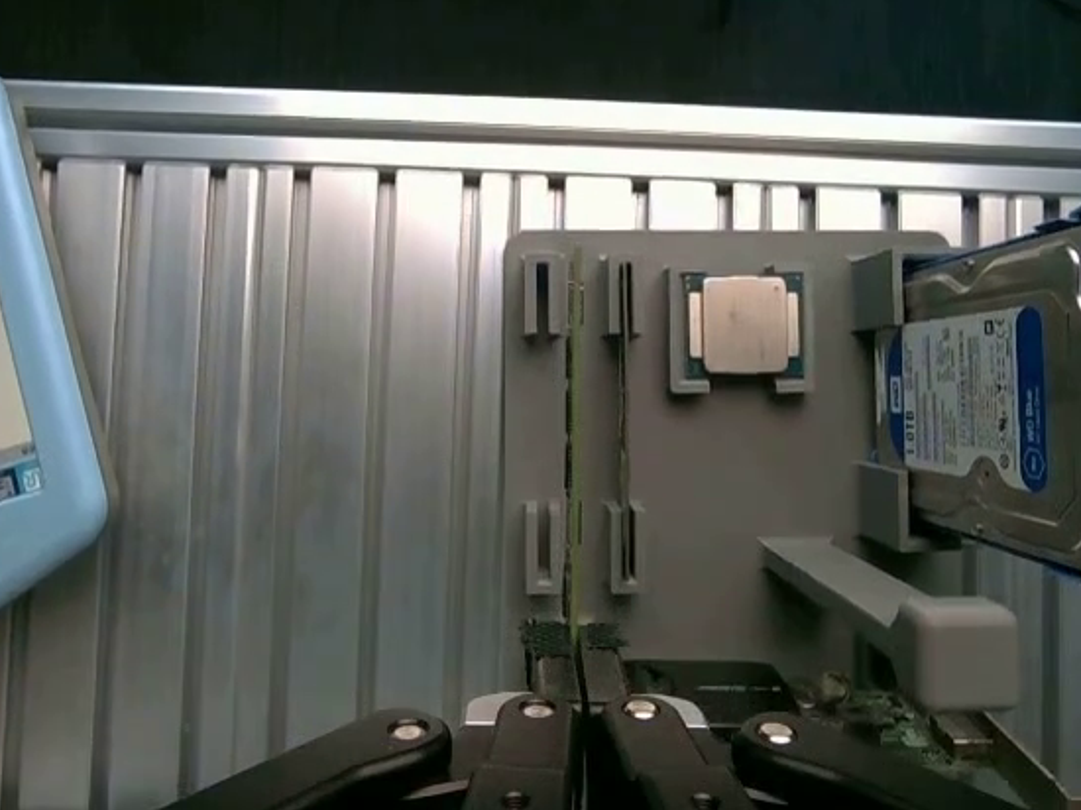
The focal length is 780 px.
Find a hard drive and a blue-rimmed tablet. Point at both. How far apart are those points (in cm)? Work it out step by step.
Hard drive: at (1023, 364), depth ≈ 24.6 cm
Blue-rimmed tablet: at (10, 488), depth ≈ 31.4 cm
Gap in the image plane ≈ 37.5 cm
Depth gap = 31.4 − 24.6 = 6.8 cm
Total distance = √(gap in the image plane² + depth gap²) = √(37.5² + 6.8²) = 38.1 cm
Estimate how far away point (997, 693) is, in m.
0.212
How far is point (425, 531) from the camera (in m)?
0.354
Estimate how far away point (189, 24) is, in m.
1.216
